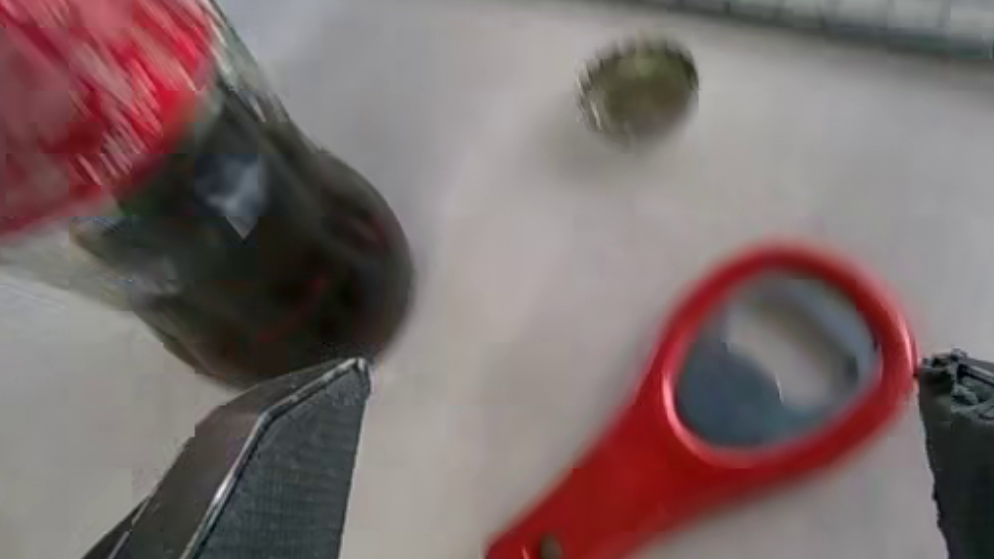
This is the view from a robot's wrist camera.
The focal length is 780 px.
to get centred horizontally in the frame, the red bottle opener needs to go left.
The red bottle opener is the target; the vertical direction the loose cap located at (x=636, y=85) needs to travel in the image is down.
